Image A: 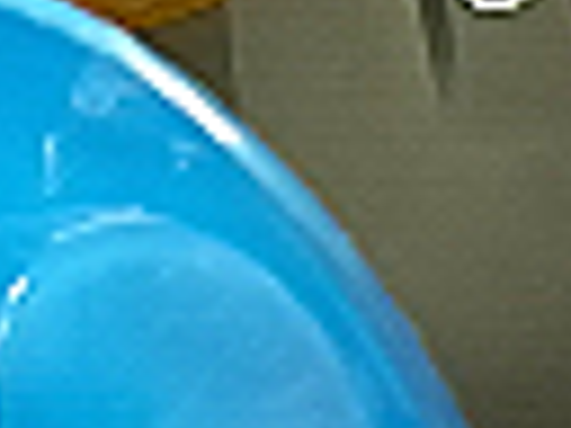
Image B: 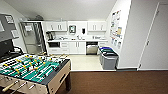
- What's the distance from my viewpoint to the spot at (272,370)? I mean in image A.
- 0.165 m.
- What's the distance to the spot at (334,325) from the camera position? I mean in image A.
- 0.157 m.
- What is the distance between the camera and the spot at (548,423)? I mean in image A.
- 0.401 m.
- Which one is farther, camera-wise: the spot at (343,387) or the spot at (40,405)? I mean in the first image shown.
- The spot at (40,405).
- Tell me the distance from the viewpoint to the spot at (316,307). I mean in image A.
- 0.159 m.
